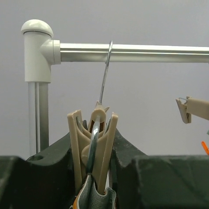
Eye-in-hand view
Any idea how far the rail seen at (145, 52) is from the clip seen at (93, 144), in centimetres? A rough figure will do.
14 centimetres

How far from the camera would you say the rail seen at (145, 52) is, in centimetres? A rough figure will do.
20 centimetres

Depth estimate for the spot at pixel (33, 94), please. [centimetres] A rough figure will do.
18 centimetres

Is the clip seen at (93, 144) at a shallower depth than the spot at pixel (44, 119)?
Yes

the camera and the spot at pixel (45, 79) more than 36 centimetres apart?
No

